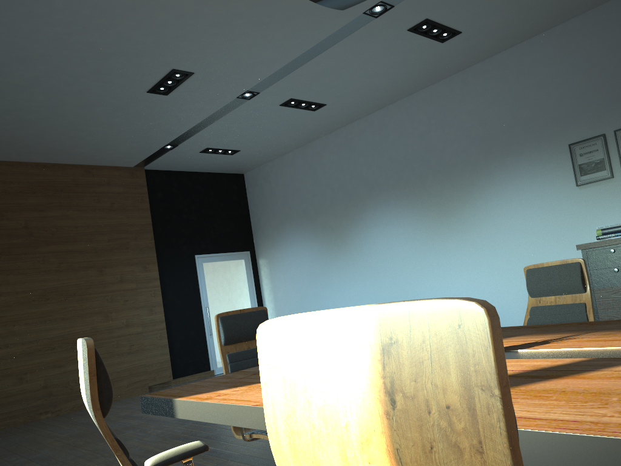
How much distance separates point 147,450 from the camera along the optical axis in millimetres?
4794

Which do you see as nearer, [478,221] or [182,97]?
[182,97]

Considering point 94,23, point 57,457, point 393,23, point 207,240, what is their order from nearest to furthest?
point 94,23 → point 57,457 → point 393,23 → point 207,240

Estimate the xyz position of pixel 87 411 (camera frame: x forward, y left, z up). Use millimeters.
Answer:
(7659, 3186, -2184)

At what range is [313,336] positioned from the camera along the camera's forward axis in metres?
0.72

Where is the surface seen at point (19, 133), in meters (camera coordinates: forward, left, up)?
(6.79, 3.68, 1.57)

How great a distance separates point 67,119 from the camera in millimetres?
6582

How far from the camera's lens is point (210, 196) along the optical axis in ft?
32.9

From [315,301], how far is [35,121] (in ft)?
16.6

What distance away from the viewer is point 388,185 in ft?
26.2

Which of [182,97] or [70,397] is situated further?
[70,397]

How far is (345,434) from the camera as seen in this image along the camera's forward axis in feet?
2.24

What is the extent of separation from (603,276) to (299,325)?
17.3ft

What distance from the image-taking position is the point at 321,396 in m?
0.71

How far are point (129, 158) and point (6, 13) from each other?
426 centimetres

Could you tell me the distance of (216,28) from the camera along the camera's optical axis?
4.98m

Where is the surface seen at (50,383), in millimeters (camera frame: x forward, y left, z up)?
(7657, 3712, -1785)

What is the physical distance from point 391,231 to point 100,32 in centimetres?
475

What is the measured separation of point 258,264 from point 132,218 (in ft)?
8.66

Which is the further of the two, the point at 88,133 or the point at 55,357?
the point at 55,357

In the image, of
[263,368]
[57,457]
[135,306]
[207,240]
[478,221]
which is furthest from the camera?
[207,240]

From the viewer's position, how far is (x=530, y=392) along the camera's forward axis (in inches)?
56.7

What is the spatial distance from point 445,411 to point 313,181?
873cm
